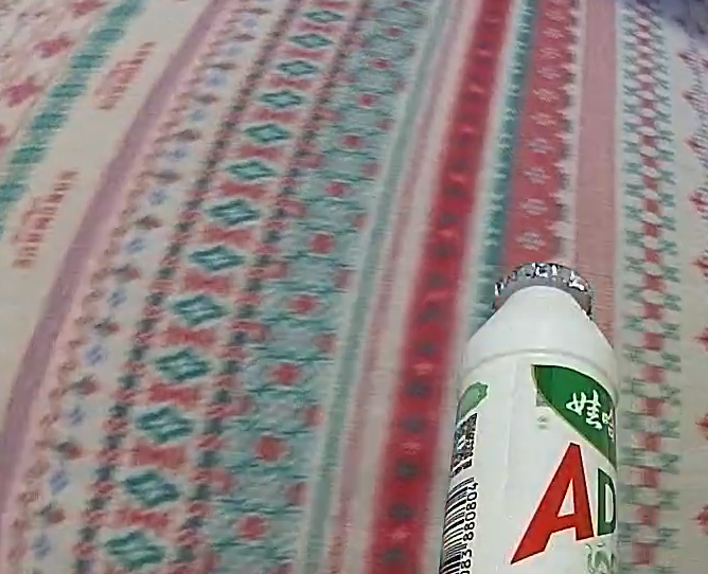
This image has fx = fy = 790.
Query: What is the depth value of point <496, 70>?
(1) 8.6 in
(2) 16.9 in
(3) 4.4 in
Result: 1
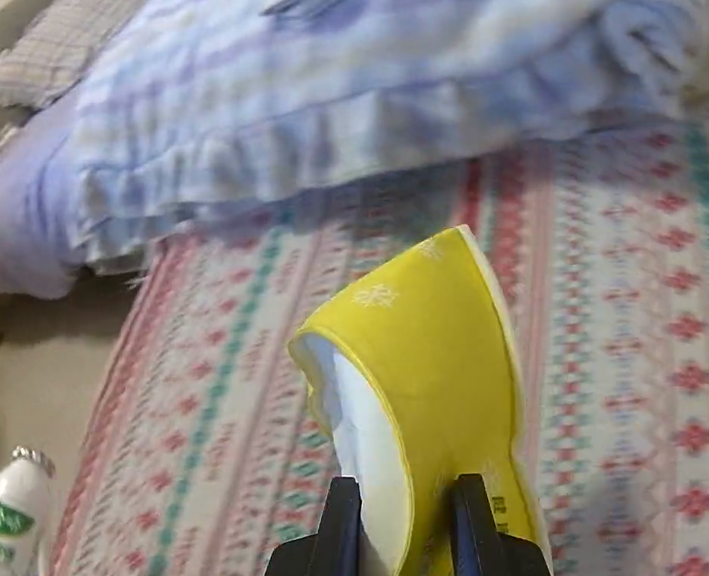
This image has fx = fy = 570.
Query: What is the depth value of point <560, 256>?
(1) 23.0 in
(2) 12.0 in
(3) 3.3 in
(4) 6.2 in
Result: 2
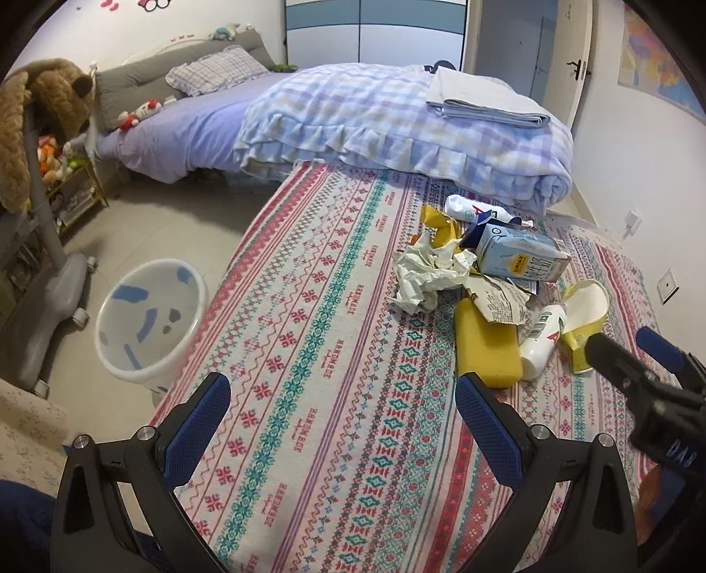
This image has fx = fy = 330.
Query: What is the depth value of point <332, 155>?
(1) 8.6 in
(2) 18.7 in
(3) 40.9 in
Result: 2
